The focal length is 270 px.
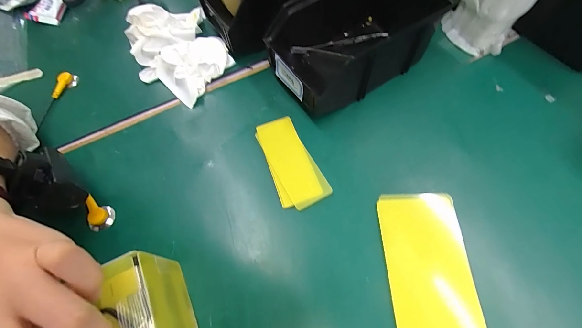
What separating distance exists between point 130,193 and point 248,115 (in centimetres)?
14.8

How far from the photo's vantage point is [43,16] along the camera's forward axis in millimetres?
419

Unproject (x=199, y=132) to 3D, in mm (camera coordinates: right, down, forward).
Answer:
(-106, -37, 310)

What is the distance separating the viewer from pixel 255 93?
32.6 cm

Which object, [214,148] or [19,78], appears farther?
[19,78]

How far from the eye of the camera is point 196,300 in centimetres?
25.2

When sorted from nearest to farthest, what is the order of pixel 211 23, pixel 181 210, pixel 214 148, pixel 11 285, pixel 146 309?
1. pixel 11 285
2. pixel 146 309
3. pixel 181 210
4. pixel 214 148
5. pixel 211 23

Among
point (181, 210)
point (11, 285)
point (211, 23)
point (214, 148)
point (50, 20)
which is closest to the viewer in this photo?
point (11, 285)

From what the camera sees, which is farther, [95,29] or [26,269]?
[95,29]

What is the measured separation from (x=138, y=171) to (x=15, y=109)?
14.0 cm

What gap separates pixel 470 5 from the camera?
29.7 centimetres

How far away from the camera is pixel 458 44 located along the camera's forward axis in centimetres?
32.8

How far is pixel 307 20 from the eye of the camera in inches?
11.99

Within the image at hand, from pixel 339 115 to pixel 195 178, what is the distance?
0.580 feet

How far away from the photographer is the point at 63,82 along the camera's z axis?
350 millimetres

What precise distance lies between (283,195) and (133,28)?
11.70 inches

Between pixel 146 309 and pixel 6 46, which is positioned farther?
pixel 6 46

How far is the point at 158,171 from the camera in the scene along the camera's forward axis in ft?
0.945

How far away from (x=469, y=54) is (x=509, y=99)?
7.2 cm

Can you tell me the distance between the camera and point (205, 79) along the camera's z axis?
1.079ft

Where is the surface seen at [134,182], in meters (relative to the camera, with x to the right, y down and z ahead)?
(-0.163, 0.020, 0.280)

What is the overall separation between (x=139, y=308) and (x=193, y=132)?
0.193 m

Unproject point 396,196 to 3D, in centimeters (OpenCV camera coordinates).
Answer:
(10.2, 3.2, 25.9)
